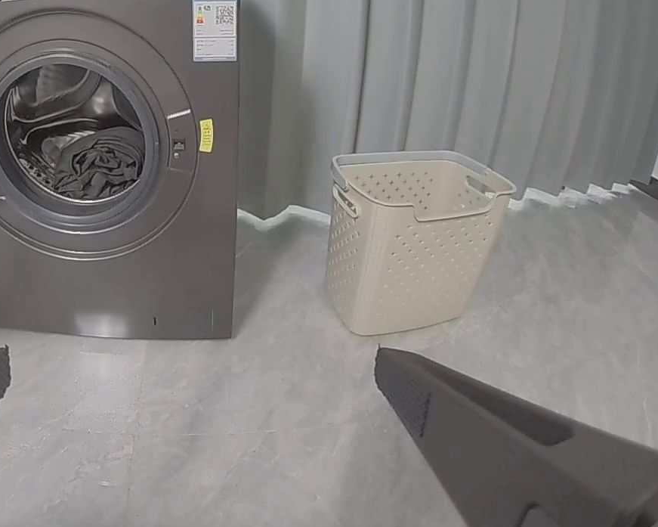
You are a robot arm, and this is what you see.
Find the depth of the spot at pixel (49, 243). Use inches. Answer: 24.2 in
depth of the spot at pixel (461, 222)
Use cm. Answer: 85.2 cm
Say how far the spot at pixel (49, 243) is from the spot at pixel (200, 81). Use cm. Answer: 42.5 cm
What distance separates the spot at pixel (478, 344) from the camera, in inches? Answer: 39.2 in
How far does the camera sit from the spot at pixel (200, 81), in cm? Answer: 52.8 cm
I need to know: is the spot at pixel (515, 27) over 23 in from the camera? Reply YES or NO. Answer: YES
